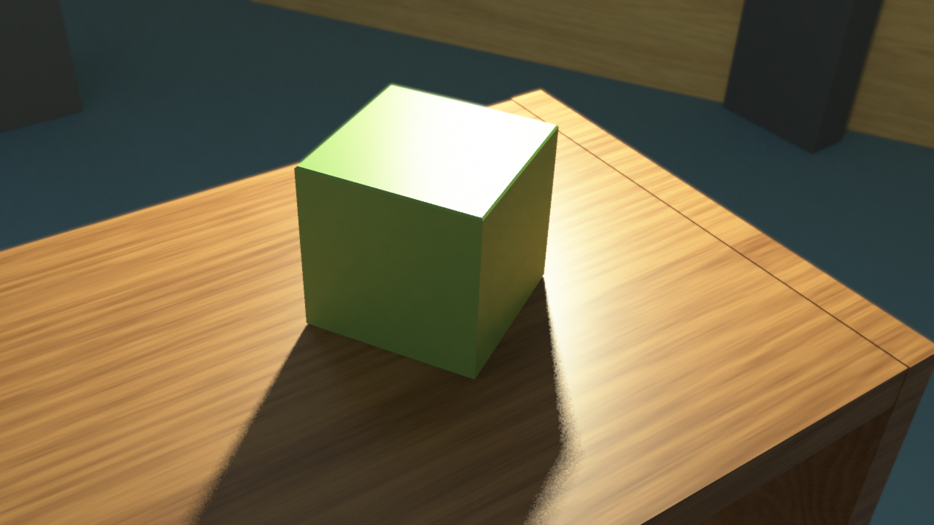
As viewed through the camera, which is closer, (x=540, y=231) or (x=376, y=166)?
(x=376, y=166)

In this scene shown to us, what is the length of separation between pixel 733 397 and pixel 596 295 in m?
0.058

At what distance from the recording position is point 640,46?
286.8 centimetres

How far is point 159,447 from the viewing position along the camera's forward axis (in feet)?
0.884

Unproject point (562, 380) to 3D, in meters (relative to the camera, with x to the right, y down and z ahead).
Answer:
(0.028, 0.035, 0.295)

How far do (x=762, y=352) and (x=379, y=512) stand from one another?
130 mm

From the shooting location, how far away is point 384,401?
28.6 cm

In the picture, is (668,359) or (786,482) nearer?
(668,359)

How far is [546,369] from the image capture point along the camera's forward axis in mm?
299

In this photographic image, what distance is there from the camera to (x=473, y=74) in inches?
116.06

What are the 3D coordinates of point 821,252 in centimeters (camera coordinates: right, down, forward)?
(80.1, -2.2, 228.2)

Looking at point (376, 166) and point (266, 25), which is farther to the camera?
point (266, 25)

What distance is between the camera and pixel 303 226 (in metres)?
0.289

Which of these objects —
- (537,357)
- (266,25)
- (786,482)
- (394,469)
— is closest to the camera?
(394,469)

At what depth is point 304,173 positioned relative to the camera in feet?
0.911

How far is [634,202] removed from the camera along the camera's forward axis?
1.227 feet

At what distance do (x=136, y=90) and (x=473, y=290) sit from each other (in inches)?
107.33

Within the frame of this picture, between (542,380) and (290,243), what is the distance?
0.105 metres

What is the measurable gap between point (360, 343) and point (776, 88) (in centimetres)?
254.5

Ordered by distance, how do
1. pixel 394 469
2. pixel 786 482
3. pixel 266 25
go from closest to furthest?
pixel 394 469, pixel 786 482, pixel 266 25

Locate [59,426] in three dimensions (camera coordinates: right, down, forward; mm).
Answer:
(-110, 45, 274)

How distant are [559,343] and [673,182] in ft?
0.351

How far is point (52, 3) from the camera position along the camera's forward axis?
2499 millimetres
